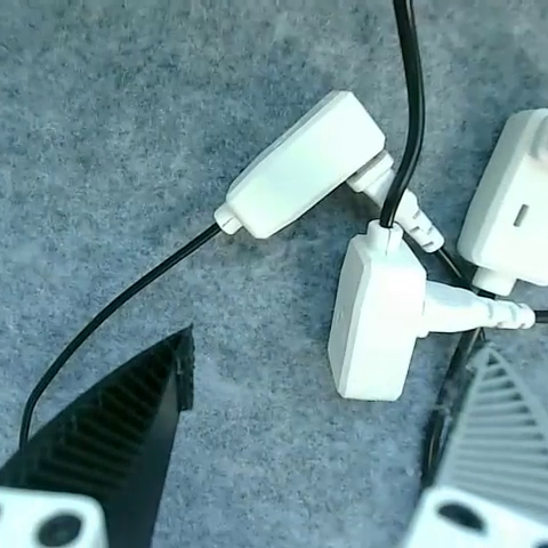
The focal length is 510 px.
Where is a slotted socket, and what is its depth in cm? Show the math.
Location: (528, 199)
Opposite edges: (520, 112), (520, 280)
Size in the image = 280 - 112 = 168 px
Actual size ≈ 5.3 cm
Distance = focal length × actual size / size in the image = 510 × 5.3 / 168 = 16.1 cm
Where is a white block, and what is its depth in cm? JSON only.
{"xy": [377, 314], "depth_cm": 15.8}
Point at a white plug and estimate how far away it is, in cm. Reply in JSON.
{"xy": [306, 166], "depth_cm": 15.6}
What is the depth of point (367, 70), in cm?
17.7
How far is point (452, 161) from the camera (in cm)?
18.0
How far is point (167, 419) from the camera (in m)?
0.113
